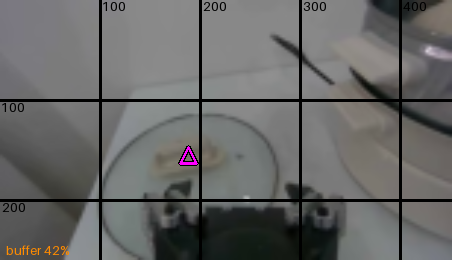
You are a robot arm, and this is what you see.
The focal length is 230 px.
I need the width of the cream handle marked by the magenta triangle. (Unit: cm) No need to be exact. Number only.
4
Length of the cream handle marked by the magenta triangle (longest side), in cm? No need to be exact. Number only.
10
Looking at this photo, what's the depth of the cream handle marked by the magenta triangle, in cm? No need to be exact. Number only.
34
